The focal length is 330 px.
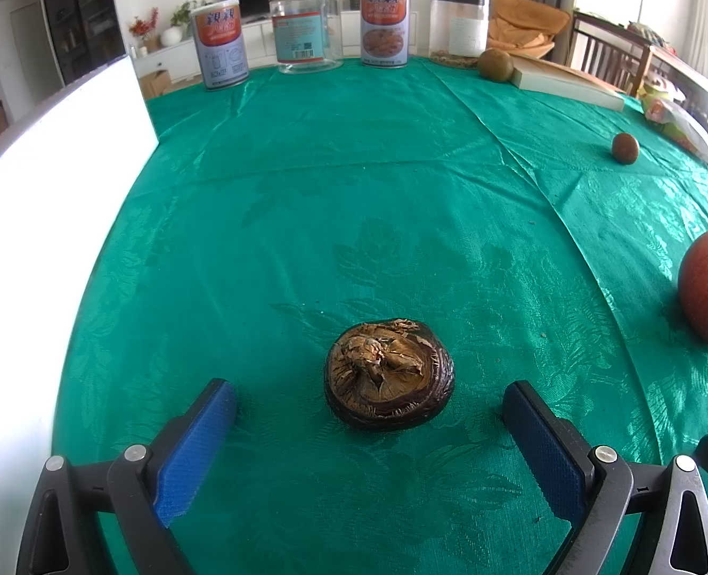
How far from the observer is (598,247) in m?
0.15

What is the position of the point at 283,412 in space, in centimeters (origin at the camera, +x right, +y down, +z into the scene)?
(-2.5, 4.5, 11.0)

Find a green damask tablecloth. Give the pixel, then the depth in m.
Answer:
[370, 194], 0.181 m

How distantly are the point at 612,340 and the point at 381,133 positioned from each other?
206mm

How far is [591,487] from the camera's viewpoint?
51mm

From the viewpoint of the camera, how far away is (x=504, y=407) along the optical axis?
103 millimetres

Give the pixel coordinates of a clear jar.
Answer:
[306,29]

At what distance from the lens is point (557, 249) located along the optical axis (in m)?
0.15

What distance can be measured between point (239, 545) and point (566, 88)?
531 millimetres

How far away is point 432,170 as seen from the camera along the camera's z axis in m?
0.20

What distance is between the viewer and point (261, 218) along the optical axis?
0.17 m

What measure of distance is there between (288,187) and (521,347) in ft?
0.50

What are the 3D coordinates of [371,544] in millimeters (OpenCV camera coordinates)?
(5, 81, 81)

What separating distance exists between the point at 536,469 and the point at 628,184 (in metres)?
0.26

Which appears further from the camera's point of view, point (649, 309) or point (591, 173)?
point (591, 173)

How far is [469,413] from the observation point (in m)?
0.11

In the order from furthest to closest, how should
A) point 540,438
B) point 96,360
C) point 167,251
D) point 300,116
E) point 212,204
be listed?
point 300,116, point 212,204, point 167,251, point 96,360, point 540,438

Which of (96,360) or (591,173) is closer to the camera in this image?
(96,360)

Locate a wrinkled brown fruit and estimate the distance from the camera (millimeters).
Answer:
(389, 371), 92 millimeters

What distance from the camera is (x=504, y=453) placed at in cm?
9.6
